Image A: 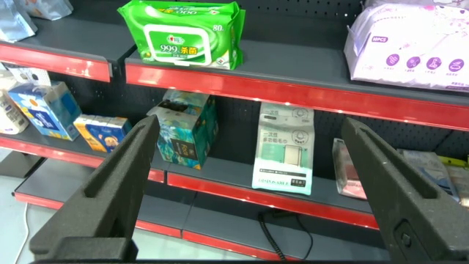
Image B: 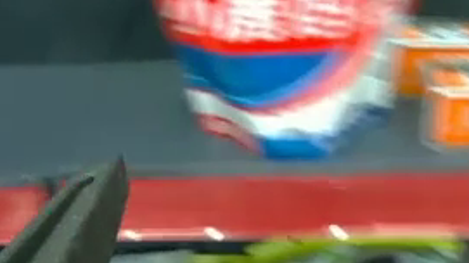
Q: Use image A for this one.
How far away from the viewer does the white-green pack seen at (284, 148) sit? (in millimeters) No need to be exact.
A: The white-green pack seen at (284, 148) sits about 713 mm away.
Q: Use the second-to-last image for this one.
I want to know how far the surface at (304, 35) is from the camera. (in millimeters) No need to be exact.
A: Estimated at 548 mm.
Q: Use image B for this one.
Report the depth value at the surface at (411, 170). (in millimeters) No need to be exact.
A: Estimated at 337 mm.
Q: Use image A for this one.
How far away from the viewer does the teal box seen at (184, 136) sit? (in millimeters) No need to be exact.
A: The teal box seen at (184, 136) sits about 640 mm away.
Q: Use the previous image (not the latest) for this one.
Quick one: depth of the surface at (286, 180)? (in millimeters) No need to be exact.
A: 694 mm from the camera.
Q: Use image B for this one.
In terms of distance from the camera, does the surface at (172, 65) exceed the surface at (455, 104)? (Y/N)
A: Y
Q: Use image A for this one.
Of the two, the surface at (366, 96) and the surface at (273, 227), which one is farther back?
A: The surface at (273, 227) is further.
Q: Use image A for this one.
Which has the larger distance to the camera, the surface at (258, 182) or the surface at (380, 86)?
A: The more distant is the surface at (258, 182).
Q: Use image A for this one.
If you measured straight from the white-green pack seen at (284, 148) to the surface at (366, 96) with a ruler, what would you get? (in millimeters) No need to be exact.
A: About 332 mm.
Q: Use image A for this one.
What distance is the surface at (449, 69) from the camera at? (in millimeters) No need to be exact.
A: It's about 377 mm away.
